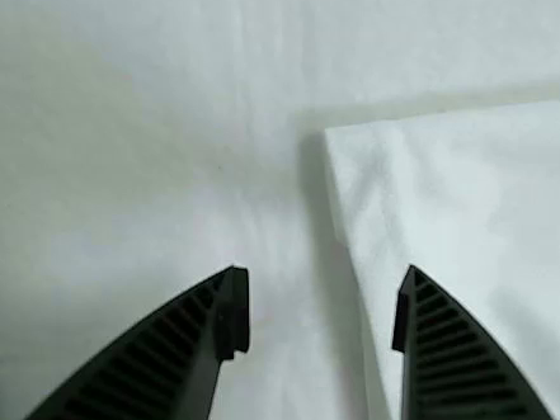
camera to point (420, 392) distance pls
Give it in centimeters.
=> ~9.2 cm
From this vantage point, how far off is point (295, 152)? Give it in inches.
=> ~5.7 in
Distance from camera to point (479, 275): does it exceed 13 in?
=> no
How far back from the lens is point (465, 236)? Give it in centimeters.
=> ~15.1 cm
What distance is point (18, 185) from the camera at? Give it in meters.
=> ~0.149 m
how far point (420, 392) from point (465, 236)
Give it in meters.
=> ~0.068 m
